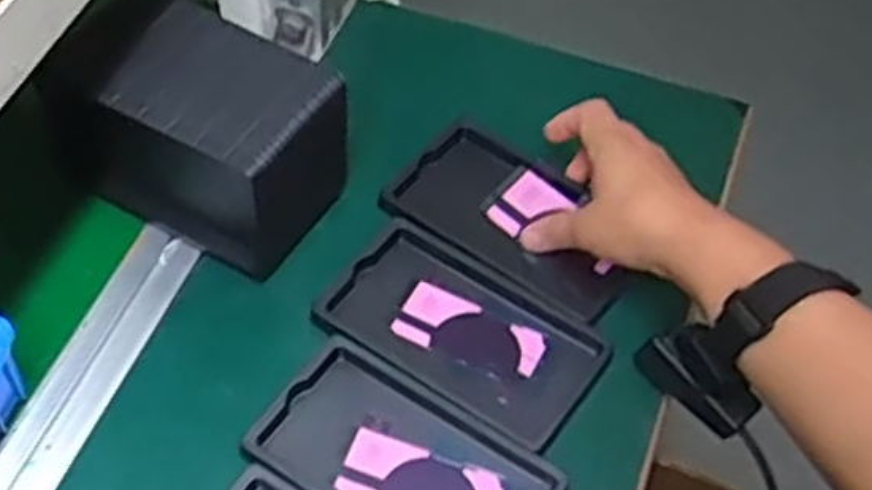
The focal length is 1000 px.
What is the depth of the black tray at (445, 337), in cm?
60.7
